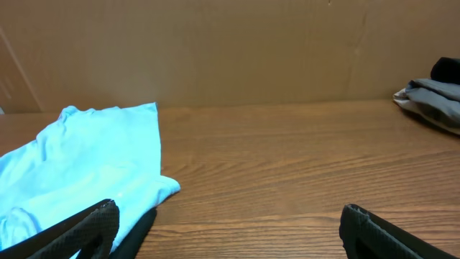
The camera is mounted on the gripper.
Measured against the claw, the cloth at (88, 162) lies left.
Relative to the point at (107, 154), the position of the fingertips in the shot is lower.
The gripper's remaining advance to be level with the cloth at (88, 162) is 25.7 cm.
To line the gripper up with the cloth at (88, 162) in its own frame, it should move 24.0 cm to the left and 14.9 cm down.
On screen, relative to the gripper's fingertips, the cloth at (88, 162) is higher.
